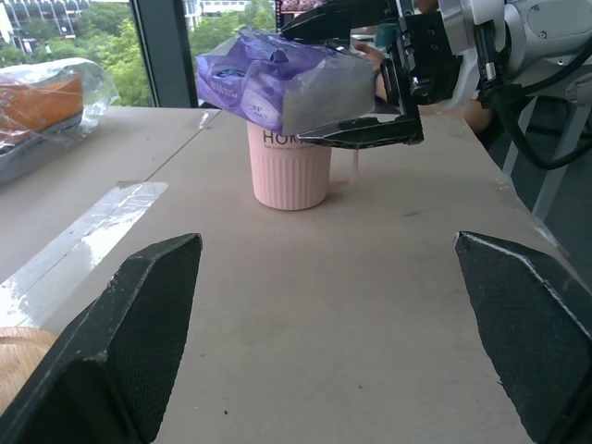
Input: Which object lies further away from the lens, the purple bag at [277, 78] or the mug at [288, 167]? Format: JSON
Output: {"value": "mug"}
Input: Looking at this photo, is pixel [141, 413] or pixel [403, 122] farther from where the picture was taken? Format: JSON
Output: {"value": "pixel [403, 122]"}
Input: Report the depth value at pixel [476, 38]. Use millimetres. Format: JSON
Output: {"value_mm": 223}
Input: Pixel [462, 34] is how far from the camera in millimetres? Format: JSON
Output: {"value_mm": 225}
Input: How far does pixel [126, 188] lie from the point of view of this shot in millimetres? Format: JSON
Output: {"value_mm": 421}
Input: Compare the depth of pixel [270, 125] and pixel [501, 326]. Which is farther? Format: JSON
Output: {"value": "pixel [270, 125]"}
